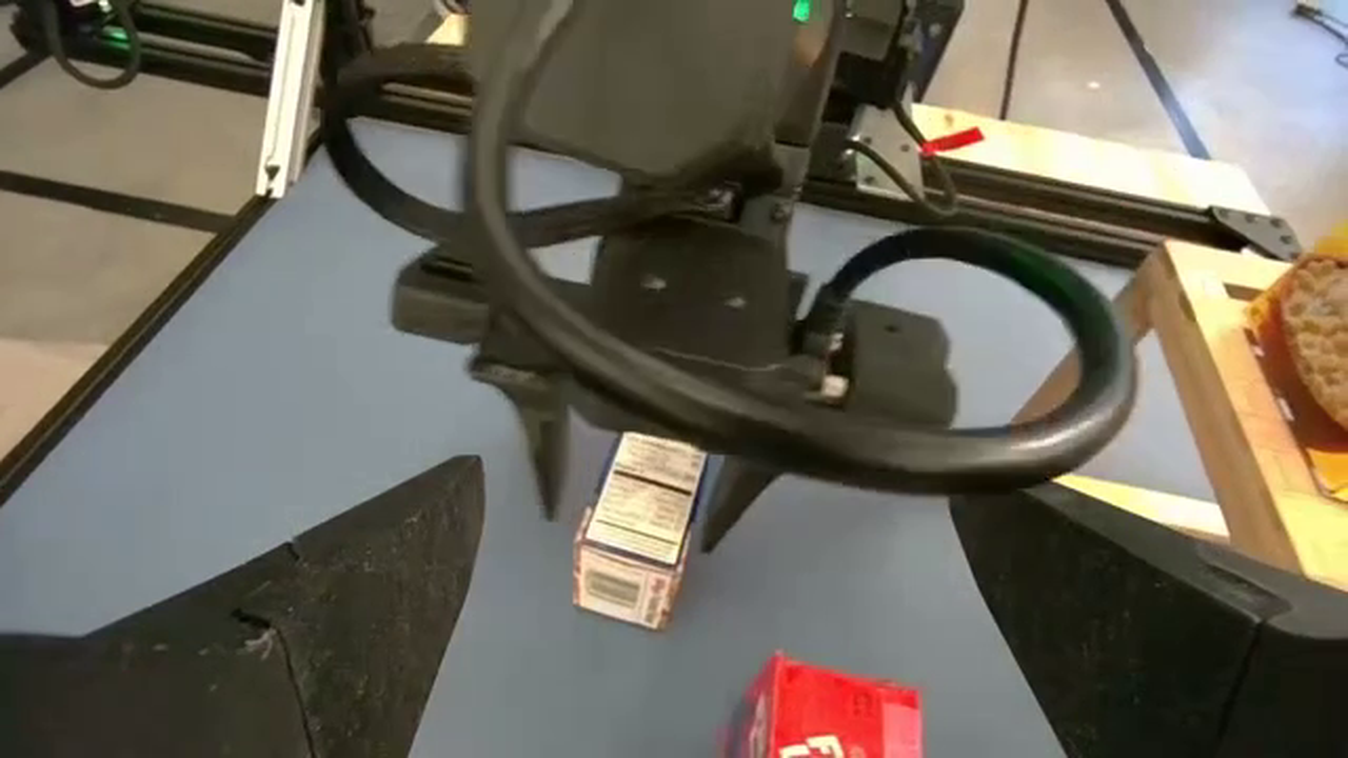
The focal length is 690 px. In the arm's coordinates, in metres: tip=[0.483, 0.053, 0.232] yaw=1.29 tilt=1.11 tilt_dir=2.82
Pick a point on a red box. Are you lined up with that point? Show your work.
Red box: pixel (816, 712)
Where the gripper would land if lowered straight down: below the image
Gap right in the image ≈ 0.040 m
Gap up in the image ≈ -0.002 m
Image right, in the arm's axes = (cos(yaw), sin(yaw)) = (cos(1.29), sin(1.29)) = (0.277, 0.961)
Image up, in the arm's axes = (-sin(yaw), cos(yaw)) = (-0.961, 0.277)
Move = gap right × image right + gap up × image up = 0.040 × (0.277, 0.961) + (-0.002) × (-0.961, 0.277) = (0.013, 0.038) m
Target = tip + move = (0.483, 0.053) + (0.013, 0.038) = (0.496, 0.091) m
Length of the move = √(0.013² + 0.038²) = 0.040 m
Lined up (within 0.02 m)? 0.040 ≥ 0.02, so no
